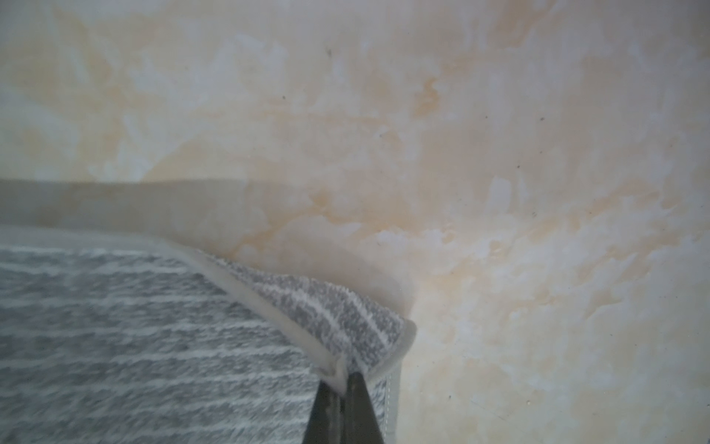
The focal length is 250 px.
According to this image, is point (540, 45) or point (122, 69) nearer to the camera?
point (122, 69)

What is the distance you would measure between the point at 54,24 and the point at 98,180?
0.046 m

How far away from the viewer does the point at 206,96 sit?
0.091m

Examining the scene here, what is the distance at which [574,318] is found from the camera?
0.146 m

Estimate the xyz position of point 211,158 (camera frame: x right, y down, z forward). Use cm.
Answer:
(-5.4, -2.5, 9.6)

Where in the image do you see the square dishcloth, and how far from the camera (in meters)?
(154,346), 0.105 meters

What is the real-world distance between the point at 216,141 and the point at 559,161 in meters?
0.156

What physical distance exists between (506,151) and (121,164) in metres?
0.160

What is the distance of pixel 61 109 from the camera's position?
0.278ft

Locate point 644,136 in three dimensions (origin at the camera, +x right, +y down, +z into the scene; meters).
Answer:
(0.151, -0.044, 0.127)

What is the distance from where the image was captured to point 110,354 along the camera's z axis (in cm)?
10.2

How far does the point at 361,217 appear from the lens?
111mm

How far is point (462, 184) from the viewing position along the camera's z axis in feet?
0.381

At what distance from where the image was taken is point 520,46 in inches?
4.21

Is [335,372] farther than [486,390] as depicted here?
No

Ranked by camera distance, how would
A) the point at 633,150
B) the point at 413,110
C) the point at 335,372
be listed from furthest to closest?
the point at 633,150 → the point at 413,110 → the point at 335,372

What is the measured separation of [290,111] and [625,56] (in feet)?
0.515

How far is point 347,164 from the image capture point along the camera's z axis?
0.345 ft
